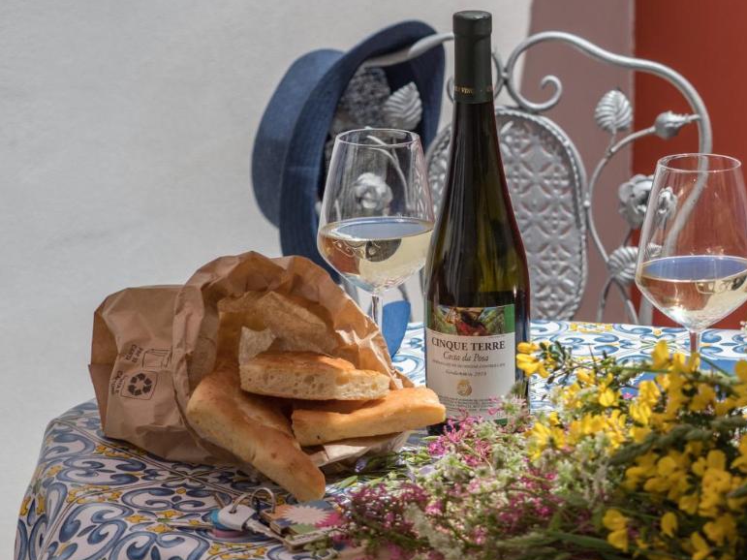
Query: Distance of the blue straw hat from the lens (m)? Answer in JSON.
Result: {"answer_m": 2.07}
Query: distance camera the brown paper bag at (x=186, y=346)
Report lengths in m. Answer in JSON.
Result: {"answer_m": 1.41}
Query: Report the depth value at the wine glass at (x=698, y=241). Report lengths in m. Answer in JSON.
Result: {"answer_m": 1.42}
